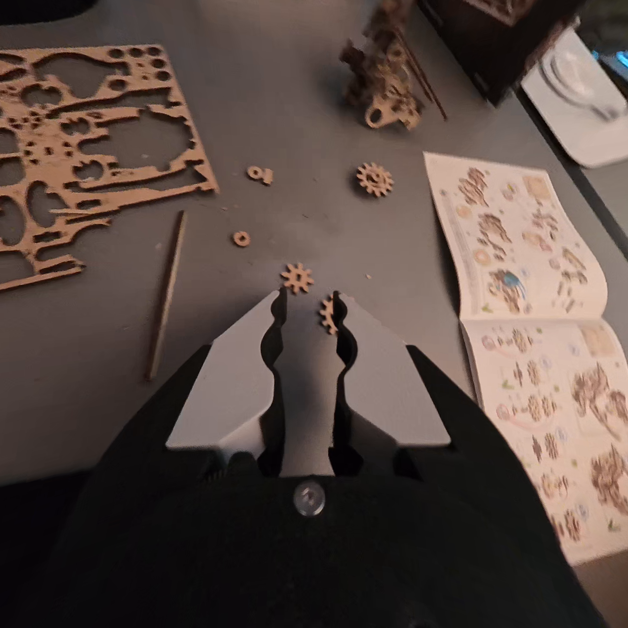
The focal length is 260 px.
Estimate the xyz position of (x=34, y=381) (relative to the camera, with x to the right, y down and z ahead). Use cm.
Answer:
(-13.6, 3.3, 12.8)

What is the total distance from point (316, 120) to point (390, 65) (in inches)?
2.46

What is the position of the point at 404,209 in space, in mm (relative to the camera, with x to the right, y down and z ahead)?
(72, -84, 211)

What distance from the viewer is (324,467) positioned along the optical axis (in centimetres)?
14.7

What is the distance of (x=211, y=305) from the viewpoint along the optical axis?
157 mm

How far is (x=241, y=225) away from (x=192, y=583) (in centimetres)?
17.1

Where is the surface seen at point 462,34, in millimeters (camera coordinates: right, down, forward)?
(151, -284, 268)

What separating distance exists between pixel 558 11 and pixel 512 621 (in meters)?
0.367

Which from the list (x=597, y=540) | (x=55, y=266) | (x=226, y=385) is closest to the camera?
(x=226, y=385)

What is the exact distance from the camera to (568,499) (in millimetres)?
172

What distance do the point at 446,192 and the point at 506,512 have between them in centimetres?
23.7

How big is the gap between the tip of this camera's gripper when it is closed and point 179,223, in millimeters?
93

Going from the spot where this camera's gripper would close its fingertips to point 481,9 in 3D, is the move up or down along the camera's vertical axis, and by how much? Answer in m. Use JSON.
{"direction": "up", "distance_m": 0.272}

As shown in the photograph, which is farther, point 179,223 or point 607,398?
point 607,398

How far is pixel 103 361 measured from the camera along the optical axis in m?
0.137

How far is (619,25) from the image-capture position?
2222mm

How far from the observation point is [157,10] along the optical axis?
0.686 feet

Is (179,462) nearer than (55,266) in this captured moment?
Yes

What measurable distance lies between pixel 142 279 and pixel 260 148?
4.98 inches

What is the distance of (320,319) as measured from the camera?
17.0 centimetres

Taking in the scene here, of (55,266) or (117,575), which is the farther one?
(55,266)

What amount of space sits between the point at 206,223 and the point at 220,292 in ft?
0.157

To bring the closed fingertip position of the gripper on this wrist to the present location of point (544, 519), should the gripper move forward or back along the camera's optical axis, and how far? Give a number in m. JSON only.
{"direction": "back", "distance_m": 0.103}

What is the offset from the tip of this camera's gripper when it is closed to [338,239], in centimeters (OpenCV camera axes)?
(1.9, -4.0, 3.6)

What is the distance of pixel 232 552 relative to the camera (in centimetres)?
4.3

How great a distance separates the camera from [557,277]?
0.697ft

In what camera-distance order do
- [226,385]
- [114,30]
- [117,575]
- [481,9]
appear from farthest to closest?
[481,9], [114,30], [226,385], [117,575]
